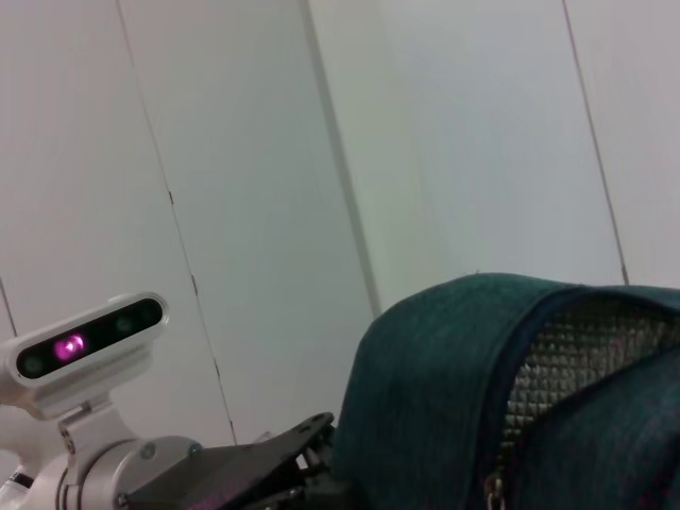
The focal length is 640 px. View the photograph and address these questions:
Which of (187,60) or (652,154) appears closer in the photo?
(652,154)

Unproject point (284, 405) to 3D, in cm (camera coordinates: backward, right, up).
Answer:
(-145.2, -14.2, -33.5)

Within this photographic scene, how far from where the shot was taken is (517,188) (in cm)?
75.7

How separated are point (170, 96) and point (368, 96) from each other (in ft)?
1.411

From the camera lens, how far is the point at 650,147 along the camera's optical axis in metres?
0.557

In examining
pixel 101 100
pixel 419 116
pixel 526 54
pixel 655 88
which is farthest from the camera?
pixel 101 100

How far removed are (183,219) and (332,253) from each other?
32.4 centimetres

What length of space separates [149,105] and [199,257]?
324 millimetres

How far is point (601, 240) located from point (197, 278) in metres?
0.922

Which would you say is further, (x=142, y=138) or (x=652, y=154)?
(x=142, y=138)

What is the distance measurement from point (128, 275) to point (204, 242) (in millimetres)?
169

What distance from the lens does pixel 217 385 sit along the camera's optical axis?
142.2 centimetres

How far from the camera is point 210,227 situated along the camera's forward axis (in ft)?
4.457

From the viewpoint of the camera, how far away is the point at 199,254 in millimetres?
1361

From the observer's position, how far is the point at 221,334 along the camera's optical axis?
1.400m

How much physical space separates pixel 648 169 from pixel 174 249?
1004 mm

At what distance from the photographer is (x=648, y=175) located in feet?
1.864

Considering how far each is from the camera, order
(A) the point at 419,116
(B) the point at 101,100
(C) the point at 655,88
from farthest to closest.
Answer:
1. (B) the point at 101,100
2. (A) the point at 419,116
3. (C) the point at 655,88

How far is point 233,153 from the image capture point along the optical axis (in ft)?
4.426

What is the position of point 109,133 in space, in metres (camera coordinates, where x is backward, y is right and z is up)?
(-1.300, -0.476, 0.248)

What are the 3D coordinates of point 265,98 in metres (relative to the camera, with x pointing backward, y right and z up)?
(-1.348, -0.171, 0.332)

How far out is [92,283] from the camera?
1.335m
